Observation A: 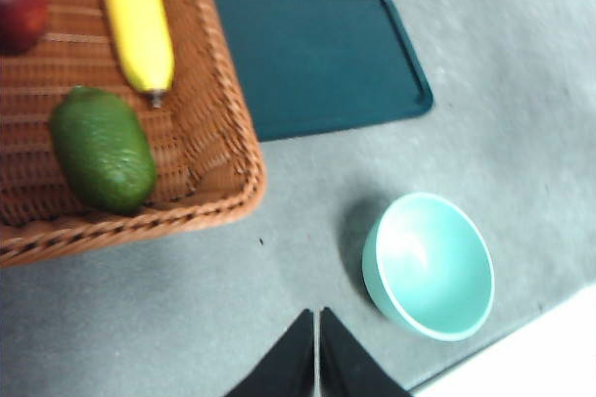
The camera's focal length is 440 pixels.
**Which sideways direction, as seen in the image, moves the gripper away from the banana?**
right

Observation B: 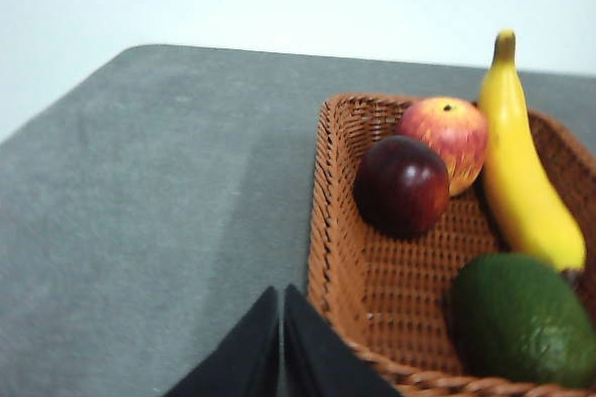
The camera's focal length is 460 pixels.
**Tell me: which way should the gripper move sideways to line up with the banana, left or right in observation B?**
right

